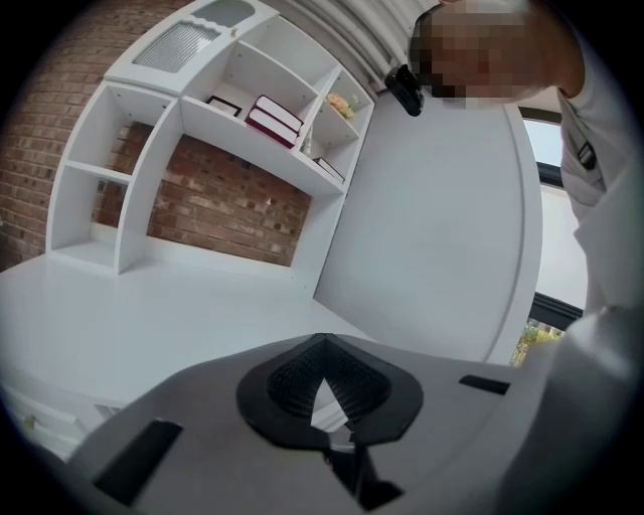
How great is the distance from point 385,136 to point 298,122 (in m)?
0.896

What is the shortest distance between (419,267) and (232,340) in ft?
2.553

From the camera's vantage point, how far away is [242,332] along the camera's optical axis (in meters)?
0.299

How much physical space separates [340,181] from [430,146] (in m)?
0.665

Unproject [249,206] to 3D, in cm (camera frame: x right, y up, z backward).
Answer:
(-36.1, 25.6, -68.0)

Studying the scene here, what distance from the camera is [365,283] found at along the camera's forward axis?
33.98 inches

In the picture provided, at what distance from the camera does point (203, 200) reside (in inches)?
21.29

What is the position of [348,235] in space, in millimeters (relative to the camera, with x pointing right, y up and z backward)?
(174, 157, -1013)

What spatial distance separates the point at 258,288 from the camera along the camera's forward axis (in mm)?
578

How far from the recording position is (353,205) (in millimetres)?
1029

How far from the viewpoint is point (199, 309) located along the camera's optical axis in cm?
30.5

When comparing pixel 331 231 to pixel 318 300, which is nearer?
pixel 331 231

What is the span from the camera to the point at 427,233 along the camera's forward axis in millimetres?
665

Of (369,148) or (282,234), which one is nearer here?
(282,234)

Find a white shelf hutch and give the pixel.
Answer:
(221, 110)

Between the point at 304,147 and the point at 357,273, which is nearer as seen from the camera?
the point at 304,147

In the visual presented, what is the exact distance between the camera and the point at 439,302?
0.576m

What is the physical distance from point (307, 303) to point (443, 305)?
0.602 meters
